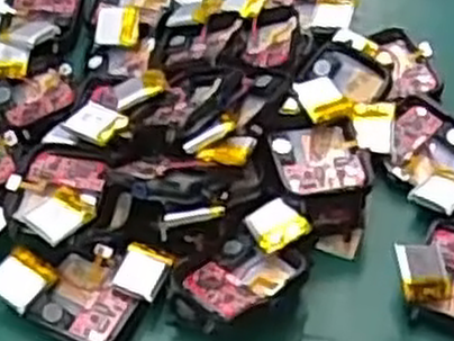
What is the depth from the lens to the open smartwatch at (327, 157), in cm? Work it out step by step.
Edges: (273, 161), (369, 161)
True size across the view ≈ 3.8 cm
Size in the image = 369 − 273 = 96 px
Focal length ≈ 900 px
Depth = focal length × true size ÷ size in the image = 900 × 3.8 ÷ 96 = 35.6 cm
